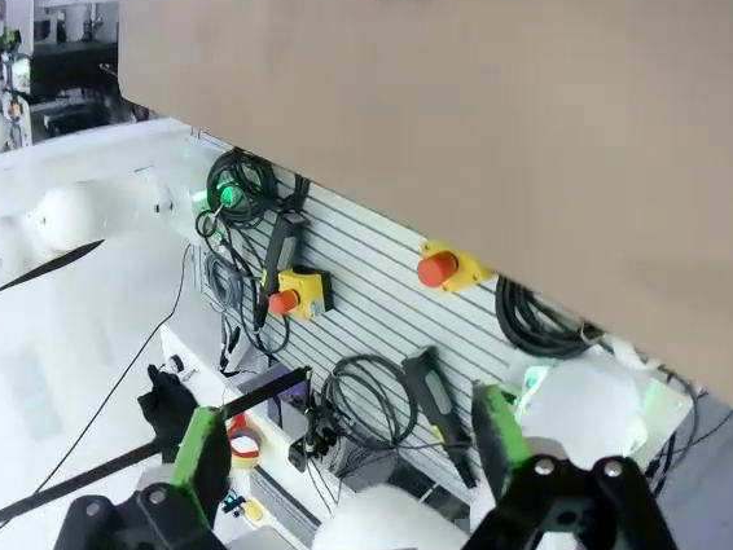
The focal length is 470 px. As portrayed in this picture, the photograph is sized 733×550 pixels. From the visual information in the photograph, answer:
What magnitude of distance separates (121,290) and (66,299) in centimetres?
27.7

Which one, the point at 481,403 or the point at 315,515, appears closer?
the point at 481,403

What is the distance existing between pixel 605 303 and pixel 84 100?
13.013ft

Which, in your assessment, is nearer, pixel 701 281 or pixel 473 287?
pixel 701 281

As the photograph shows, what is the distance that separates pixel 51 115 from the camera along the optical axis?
2.930 meters

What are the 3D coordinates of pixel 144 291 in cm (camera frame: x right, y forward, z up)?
(-106.1, 206.8, -7.9)

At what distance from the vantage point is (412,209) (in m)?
0.482

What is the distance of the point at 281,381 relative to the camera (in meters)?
0.732

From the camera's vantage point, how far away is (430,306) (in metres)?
0.692

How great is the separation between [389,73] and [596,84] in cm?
20.7

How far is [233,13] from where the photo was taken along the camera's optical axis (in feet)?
1.810

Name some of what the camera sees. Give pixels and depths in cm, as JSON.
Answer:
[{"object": "slotted panel", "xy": [369, 311], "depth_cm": 78.4}]

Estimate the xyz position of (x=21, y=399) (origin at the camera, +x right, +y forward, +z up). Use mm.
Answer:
(-1587, 1689, -571)

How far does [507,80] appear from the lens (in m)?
0.366

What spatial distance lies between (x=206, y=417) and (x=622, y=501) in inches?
4.56

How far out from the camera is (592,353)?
0.524 m

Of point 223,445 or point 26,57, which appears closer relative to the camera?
point 223,445

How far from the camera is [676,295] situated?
1.078 ft
